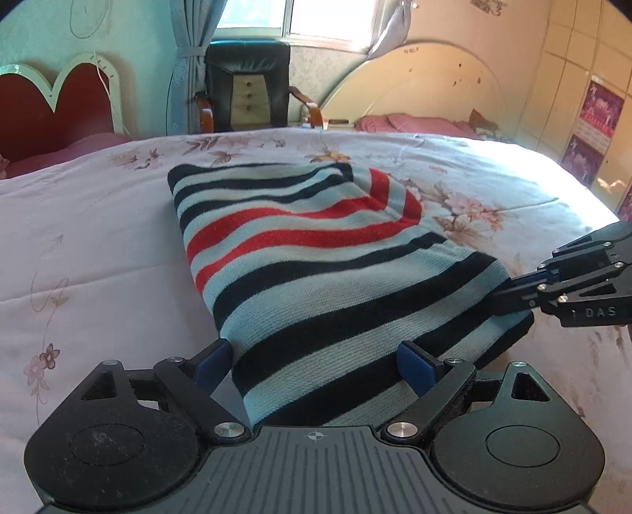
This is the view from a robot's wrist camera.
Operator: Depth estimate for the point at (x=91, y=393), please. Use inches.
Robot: 2.7
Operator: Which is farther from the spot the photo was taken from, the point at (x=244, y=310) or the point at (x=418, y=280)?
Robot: point at (x=418, y=280)
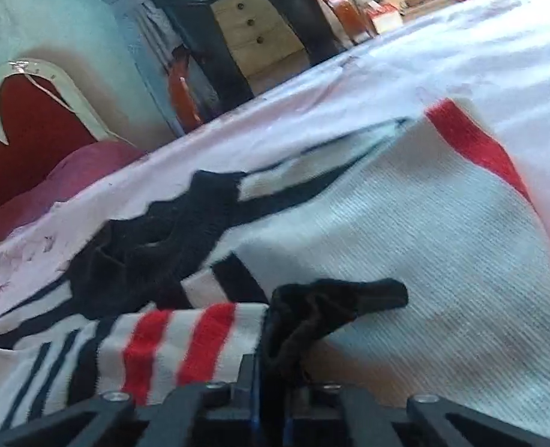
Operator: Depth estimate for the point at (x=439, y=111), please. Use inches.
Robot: 9.0
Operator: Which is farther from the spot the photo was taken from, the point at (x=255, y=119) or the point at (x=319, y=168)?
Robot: point at (x=255, y=119)
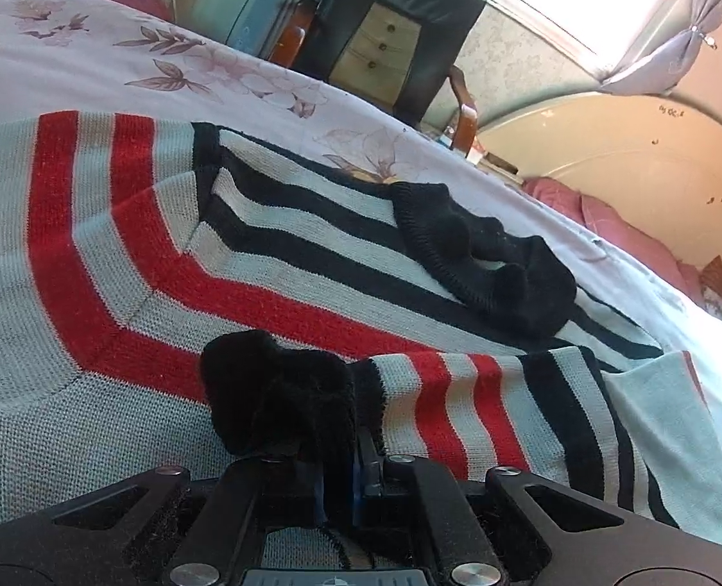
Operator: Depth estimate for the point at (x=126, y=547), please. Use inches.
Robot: 2.4
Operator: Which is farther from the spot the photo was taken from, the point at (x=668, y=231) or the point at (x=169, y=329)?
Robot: point at (x=668, y=231)
